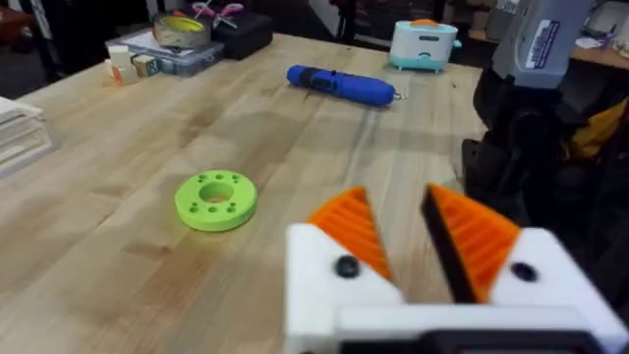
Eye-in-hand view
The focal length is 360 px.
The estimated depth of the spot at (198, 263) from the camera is 34.6 centimetres.
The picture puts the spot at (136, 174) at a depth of 44.5 centimetres.
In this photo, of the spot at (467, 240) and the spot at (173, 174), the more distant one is the spot at (173, 174).
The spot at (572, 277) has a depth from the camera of 10.7 centimetres.
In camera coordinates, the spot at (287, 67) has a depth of 76.9 centimetres.
